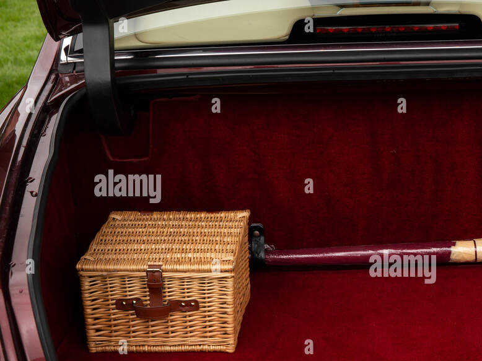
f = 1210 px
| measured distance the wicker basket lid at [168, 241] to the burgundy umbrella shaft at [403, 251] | 1.7 feet |
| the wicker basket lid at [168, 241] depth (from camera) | 8.2 feet |
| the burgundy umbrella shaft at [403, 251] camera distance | 8.9 feet |
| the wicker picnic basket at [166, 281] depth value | 8.1 feet |
